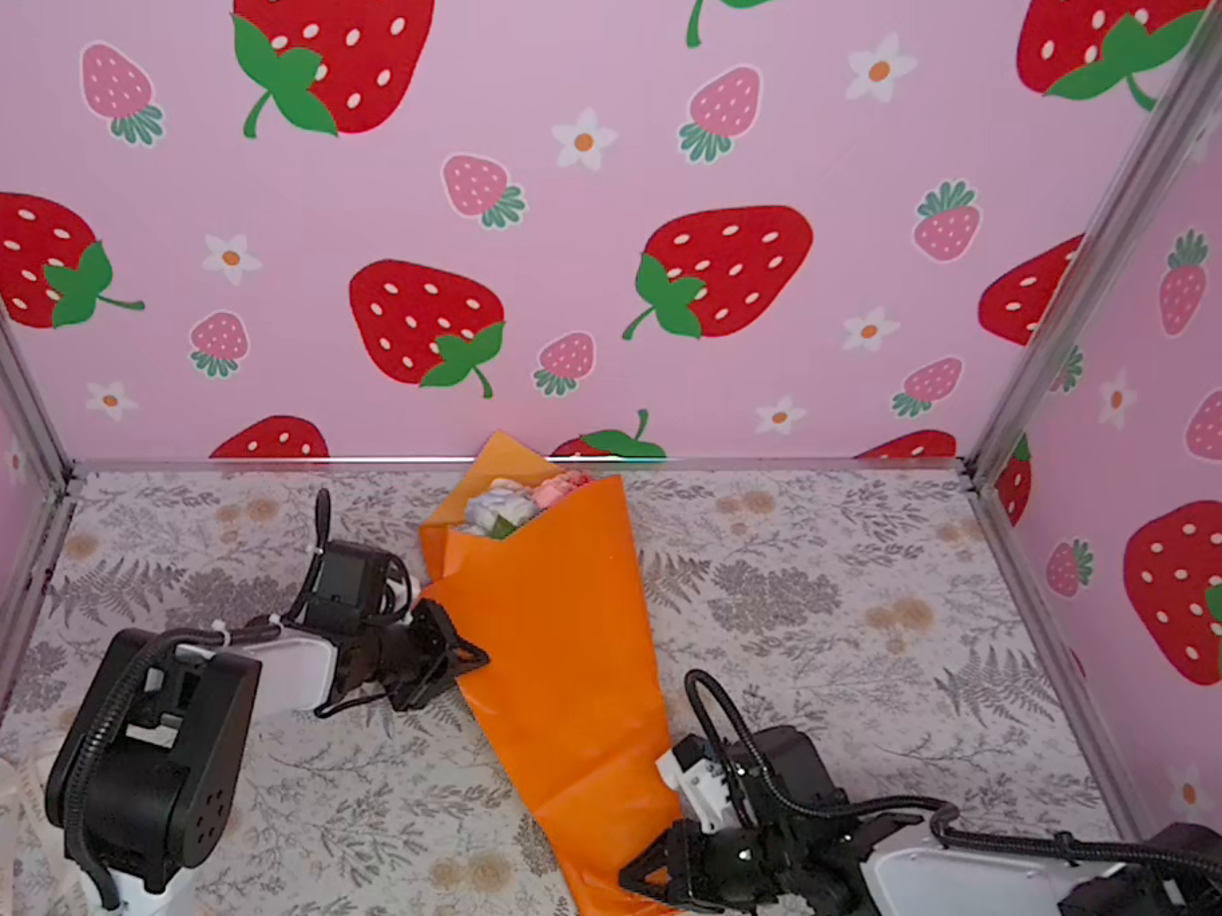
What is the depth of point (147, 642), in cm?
59.5
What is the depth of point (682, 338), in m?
1.143
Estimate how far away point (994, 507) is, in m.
1.266
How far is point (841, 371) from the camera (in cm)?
117.9
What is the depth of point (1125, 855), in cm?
50.8
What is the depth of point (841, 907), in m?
0.675
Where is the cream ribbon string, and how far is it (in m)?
(14, 891), 0.863 m
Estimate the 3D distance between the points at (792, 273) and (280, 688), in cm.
73.8
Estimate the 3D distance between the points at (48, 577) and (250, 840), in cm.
43.4
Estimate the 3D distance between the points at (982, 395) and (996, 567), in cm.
22.3
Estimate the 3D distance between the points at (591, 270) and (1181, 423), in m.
0.592
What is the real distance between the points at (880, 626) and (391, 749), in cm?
55.9
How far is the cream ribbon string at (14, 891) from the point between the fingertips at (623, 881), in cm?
54.3
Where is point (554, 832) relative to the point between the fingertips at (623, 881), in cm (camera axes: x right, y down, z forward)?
-6.1, -3.8, 2.6
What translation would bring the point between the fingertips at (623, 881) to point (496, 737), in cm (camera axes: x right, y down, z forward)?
-11.3, -11.4, 9.3
